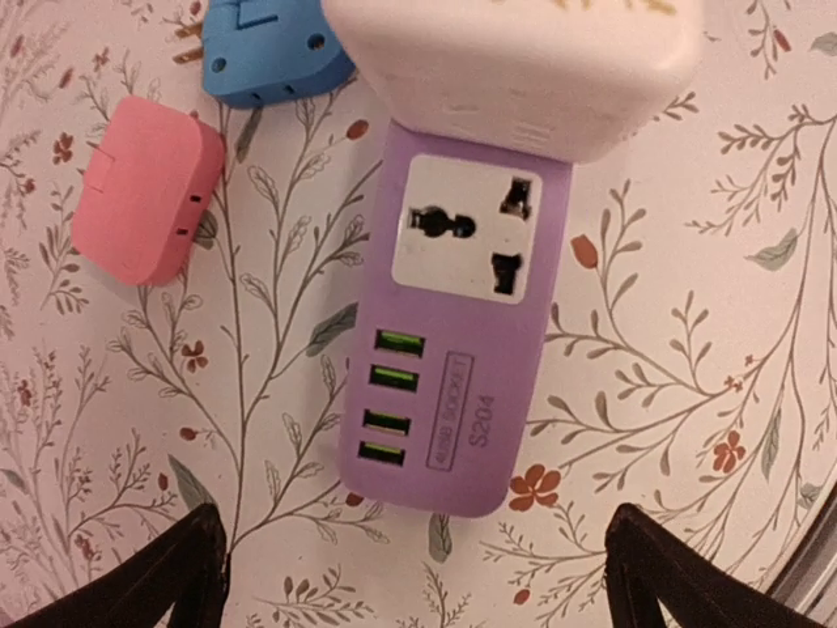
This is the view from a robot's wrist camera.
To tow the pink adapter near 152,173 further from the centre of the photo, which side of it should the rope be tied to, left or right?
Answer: left
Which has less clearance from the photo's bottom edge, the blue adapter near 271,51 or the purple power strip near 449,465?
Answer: the purple power strip
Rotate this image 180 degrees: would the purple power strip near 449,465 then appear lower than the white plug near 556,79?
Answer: no
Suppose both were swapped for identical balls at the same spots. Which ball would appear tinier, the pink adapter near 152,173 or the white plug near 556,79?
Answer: the pink adapter
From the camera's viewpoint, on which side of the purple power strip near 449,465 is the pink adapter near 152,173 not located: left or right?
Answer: right
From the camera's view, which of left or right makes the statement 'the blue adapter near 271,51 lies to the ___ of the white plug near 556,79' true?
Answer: left
